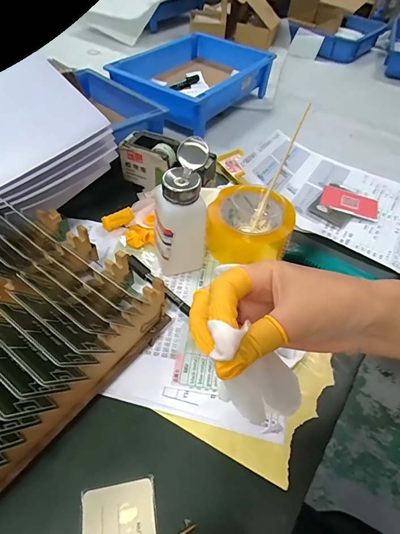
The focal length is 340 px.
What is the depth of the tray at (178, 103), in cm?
68.9
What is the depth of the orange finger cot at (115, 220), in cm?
45.7
